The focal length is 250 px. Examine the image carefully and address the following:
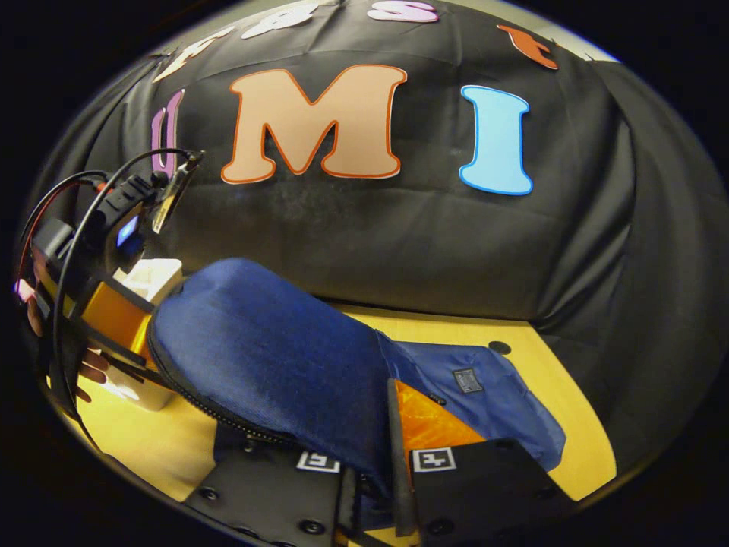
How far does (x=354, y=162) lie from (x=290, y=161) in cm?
12.8

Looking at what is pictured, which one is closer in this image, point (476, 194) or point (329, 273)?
point (476, 194)

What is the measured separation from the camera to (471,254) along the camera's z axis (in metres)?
0.490

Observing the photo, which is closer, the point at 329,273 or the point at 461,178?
the point at 461,178

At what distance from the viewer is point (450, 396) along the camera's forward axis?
0.898 feet

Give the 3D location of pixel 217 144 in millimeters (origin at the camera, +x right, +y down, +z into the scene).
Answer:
(-325, -318, 387)

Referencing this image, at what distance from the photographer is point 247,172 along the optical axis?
1.381 feet

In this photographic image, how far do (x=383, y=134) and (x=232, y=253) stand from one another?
445mm

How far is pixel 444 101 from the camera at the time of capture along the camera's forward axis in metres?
0.356

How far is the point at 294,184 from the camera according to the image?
0.449m

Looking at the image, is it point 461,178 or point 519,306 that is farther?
point 519,306

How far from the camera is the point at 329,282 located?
0.548 metres

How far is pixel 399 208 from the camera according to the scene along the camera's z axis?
1.528ft

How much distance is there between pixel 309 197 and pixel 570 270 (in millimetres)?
663

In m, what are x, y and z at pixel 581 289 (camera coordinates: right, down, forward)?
(0.595, 0.046, 0.472)

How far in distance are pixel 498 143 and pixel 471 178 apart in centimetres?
11.8

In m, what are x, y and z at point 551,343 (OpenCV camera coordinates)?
(0.568, 0.239, 0.552)

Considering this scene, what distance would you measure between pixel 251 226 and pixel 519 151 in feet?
2.010

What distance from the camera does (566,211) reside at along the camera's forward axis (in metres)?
0.410

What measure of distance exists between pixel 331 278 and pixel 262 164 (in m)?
0.321

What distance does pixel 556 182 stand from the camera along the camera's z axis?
0.387 m
